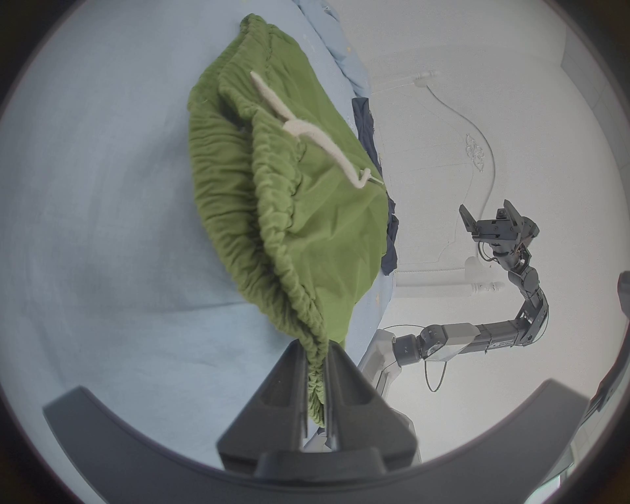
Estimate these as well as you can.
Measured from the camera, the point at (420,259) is 77.9 cm away.
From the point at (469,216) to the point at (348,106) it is 44.8 cm.
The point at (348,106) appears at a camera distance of 40.1 cm.
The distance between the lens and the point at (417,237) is 78.4 cm.
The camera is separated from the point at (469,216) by 31.6 cm.
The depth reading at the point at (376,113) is 88.1 cm.
